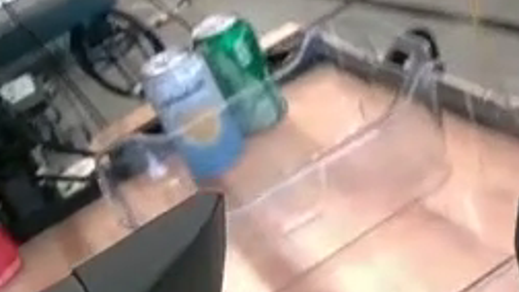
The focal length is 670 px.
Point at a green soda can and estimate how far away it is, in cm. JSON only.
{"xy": [227, 44], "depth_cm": 66.8}
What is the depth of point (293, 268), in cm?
50.6
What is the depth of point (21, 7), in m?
1.09
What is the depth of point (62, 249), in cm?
66.0
